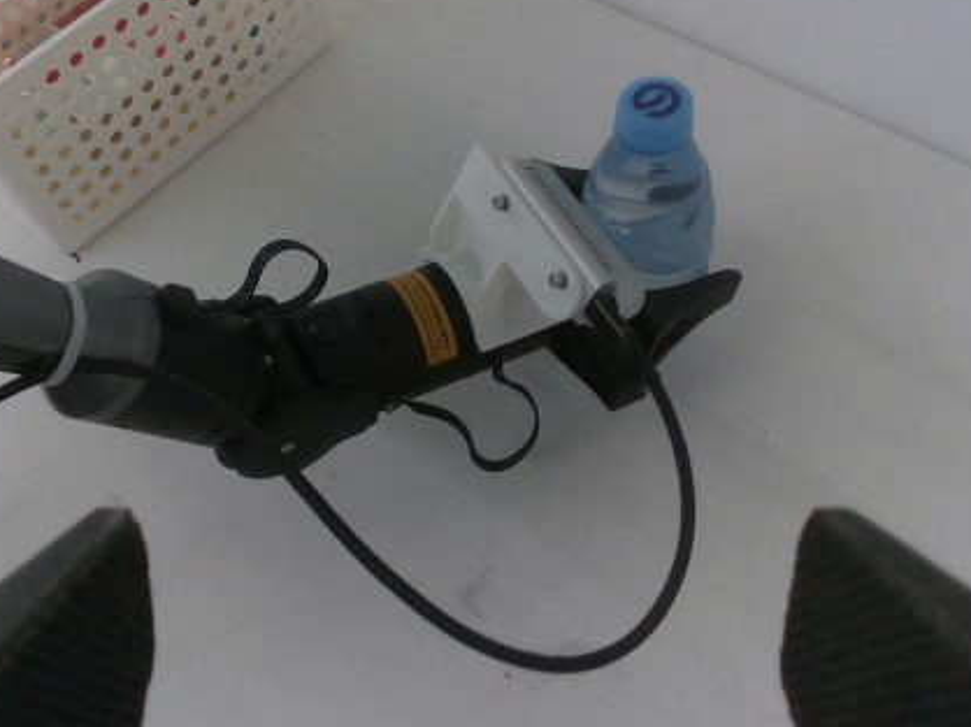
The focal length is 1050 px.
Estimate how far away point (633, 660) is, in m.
0.47
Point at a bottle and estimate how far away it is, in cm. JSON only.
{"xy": [646, 193], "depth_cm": 44.7}
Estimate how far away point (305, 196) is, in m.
0.64
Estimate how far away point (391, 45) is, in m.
0.71
